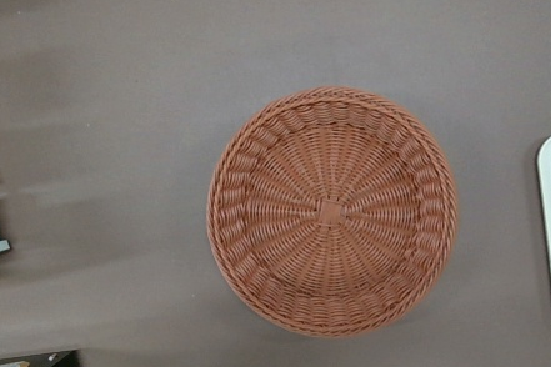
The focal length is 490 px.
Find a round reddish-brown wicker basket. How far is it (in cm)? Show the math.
Position in the image: (332, 200)
Endpoints: (208, 212), (456, 212)
Span in the image = 456 − 208 = 248 px
Physical span ≈ 29.0 cm
Distance from the camera = focal length × physical span / span in the image = 490 × 29.0 / 248 = 57.3 cm
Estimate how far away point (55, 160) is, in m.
0.61
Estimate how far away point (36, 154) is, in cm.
61.4
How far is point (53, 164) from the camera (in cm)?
61.6
